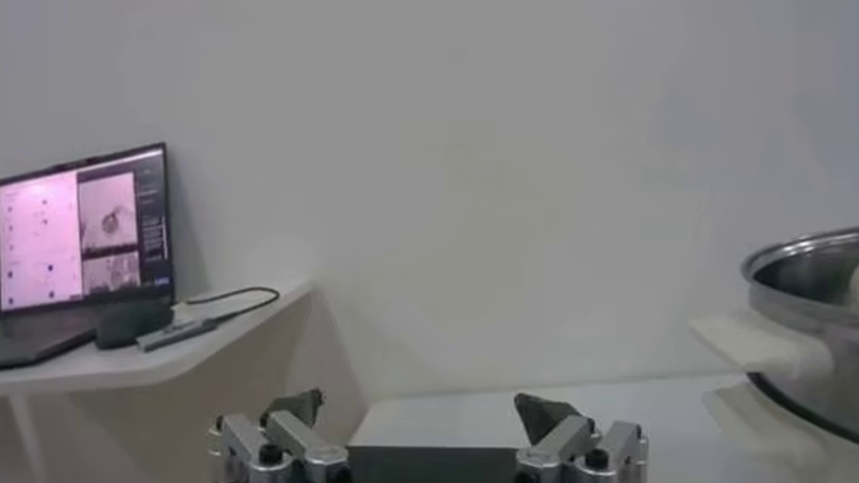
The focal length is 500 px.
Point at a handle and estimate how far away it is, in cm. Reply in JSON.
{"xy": [761, 346], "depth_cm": 29.3}
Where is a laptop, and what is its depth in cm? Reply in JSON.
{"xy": [78, 214], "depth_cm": 87.4}
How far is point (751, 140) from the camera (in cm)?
62.2
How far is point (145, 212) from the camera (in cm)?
83.4
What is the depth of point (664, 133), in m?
0.647
